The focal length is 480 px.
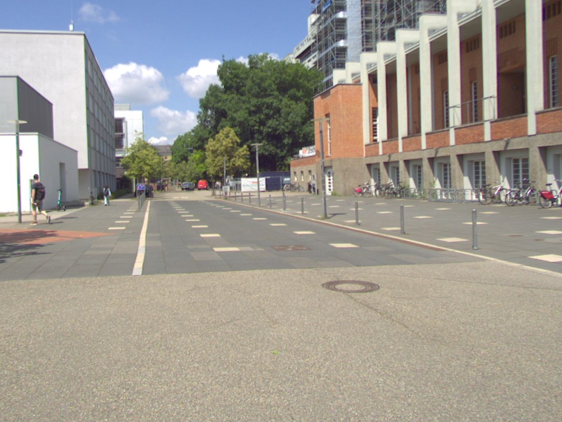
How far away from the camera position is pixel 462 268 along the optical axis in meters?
8.63

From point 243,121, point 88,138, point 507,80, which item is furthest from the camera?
point 243,121

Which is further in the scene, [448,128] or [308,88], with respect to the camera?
[308,88]

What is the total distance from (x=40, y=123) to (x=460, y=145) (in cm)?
2834

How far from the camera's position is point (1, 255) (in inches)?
378

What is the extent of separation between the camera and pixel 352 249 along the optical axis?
35.4 ft

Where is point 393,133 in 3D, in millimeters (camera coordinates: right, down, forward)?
(9212, -6291, 40295)

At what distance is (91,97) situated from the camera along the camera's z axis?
4915 cm

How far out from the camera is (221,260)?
30.1 feet

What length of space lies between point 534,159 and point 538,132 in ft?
4.00

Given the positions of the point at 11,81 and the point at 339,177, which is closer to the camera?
the point at 11,81

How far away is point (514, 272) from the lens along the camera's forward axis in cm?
816

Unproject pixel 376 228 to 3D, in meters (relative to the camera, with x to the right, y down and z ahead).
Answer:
(2.94, 0.53, 15.37)

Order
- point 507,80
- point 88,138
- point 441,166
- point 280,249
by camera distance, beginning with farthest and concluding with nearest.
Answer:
point 88,138 > point 441,166 > point 507,80 > point 280,249

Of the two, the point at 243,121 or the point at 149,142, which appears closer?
the point at 149,142

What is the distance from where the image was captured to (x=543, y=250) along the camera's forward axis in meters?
10.1

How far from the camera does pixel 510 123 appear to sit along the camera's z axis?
24.3 metres

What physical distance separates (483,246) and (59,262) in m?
8.77

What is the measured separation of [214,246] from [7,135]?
20.2 m

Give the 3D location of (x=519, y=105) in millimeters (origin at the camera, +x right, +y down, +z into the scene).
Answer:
(13835, -6064, 29215)

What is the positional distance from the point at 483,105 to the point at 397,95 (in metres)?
6.14

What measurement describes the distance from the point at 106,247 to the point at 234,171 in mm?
37919

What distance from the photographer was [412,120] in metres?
37.4
